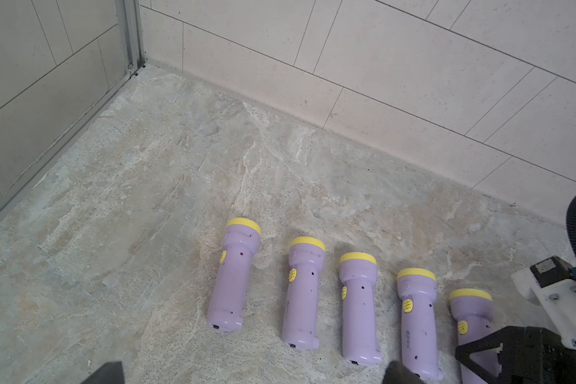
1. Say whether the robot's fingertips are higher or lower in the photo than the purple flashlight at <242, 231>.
Lower
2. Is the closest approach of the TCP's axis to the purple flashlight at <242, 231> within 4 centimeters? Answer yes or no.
No
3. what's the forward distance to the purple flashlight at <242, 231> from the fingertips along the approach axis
Approx. 0.217 meters
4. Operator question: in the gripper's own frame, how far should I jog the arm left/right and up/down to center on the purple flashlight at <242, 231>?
0.011 meters left and 0.071 meters down
